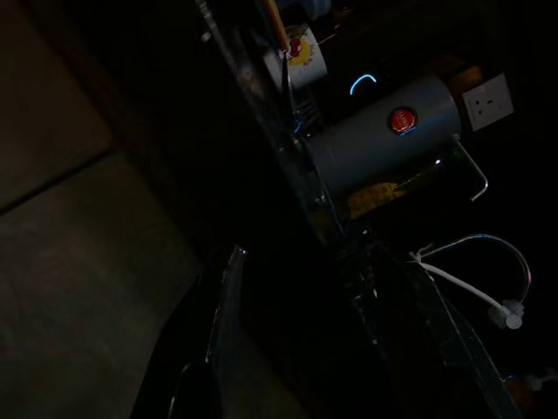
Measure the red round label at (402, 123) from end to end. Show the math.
Real size ≈ 4.3 cm
Endpoints: (402, 108), (402, 133)
Size in pixels = 133 − 108 = 25 px
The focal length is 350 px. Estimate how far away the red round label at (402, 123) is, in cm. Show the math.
Distance from the camera = focal length × real size / size in pixels = 350 × 4.3 / 25 = 60.2 cm
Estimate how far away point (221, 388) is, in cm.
6.8
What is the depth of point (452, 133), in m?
0.613
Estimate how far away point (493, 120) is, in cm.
74.7
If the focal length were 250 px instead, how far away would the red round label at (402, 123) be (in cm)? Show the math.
Distance from the camera = focal length × real size / size in pixels = 250 × 4.3 / 25 = 43.0 cm
